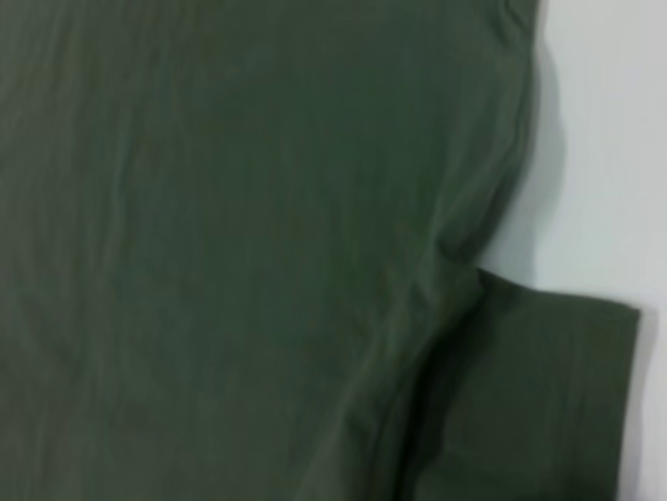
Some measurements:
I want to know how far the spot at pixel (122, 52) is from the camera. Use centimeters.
About 45.9 cm from the camera.
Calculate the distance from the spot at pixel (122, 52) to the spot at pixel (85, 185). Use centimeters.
They're about 10.7 cm apart.
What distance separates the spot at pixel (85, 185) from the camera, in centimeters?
Depth: 42.1 cm.
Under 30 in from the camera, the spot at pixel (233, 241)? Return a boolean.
True
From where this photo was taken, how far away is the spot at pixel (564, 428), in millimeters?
The depth is 224 mm.
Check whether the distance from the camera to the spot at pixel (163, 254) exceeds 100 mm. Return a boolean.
True
